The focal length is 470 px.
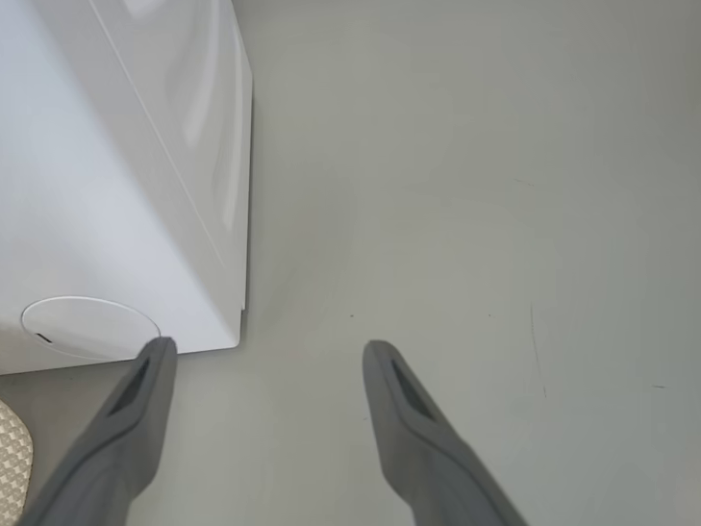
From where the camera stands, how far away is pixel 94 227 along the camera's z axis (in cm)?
24.6

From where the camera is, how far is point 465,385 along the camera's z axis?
1.228 feet

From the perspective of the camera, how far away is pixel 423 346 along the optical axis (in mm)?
394

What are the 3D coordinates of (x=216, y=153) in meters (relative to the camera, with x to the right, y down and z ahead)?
(-0.109, -0.091, 0.378)

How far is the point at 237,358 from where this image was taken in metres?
0.402

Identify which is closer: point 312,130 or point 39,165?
point 39,165

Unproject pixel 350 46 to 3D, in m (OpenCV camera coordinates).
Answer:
(0.000, -0.285, 0.635)

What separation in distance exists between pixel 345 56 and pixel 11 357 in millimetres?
525

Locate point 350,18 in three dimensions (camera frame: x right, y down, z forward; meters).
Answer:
(0.000, -0.341, 0.672)

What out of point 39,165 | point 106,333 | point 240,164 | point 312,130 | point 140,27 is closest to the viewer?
point 39,165

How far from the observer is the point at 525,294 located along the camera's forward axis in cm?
41.1

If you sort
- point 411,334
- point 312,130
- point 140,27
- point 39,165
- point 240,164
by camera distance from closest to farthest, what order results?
1. point 39,165
2. point 140,27
3. point 411,334
4. point 240,164
5. point 312,130

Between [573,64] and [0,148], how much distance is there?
0.561m

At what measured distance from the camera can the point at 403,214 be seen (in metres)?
0.470

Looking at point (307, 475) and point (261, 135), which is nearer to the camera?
point (307, 475)

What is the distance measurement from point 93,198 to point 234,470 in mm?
235

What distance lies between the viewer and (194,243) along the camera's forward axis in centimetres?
29.7

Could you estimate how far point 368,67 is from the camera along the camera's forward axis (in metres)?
0.603

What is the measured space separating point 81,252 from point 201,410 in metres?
0.181

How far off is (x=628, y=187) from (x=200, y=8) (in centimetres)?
40.2

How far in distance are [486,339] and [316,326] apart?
5.31 inches

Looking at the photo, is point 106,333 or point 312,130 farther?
point 312,130

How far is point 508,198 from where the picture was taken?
46.7cm
